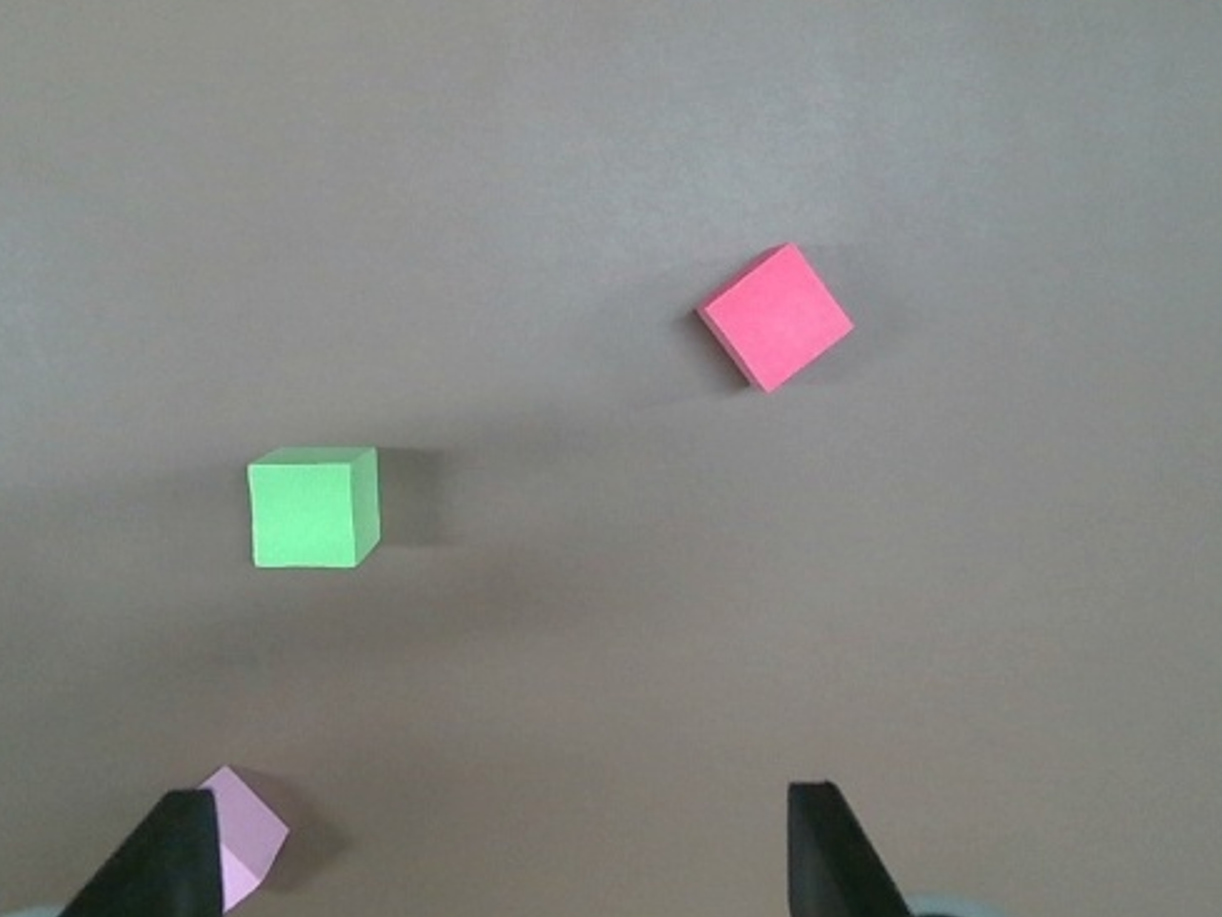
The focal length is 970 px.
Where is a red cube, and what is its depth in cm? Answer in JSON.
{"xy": [778, 316], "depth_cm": 52.3}
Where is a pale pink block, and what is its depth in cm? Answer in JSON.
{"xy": [243, 835], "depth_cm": 59.3}
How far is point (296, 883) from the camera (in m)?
0.65
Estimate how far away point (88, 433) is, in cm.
60.5
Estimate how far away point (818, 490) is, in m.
0.60
